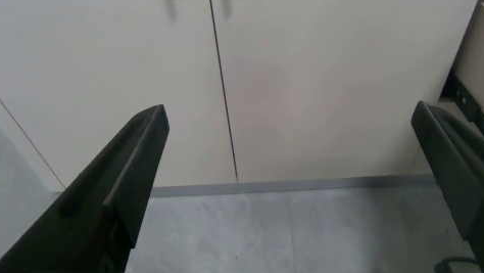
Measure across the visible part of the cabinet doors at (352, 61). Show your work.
Real size ≈ 39.8 cm
Opposite edges: (223, 61), (451, 61)
Size in the image = 451 − 223 = 228 px
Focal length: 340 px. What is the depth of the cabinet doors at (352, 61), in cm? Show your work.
Distance = focal length × real size / size in the image = 340 × 39.8 / 228 = 59.4 cm
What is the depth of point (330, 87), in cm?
60.9
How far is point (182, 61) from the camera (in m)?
0.548
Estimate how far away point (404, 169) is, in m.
0.786
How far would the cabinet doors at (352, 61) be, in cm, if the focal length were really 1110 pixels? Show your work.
Distance = focal length × real size / size in the image = 1110 × 39.8 / 228 = 193.8 cm
